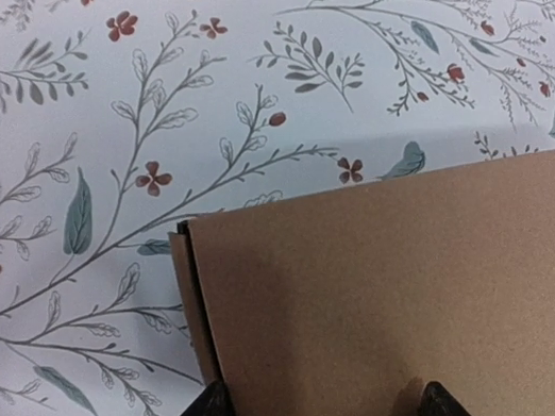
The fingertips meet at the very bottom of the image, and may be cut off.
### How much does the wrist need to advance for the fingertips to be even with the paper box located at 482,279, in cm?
3.3 centimeters

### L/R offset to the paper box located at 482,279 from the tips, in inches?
Right 2.1 inches

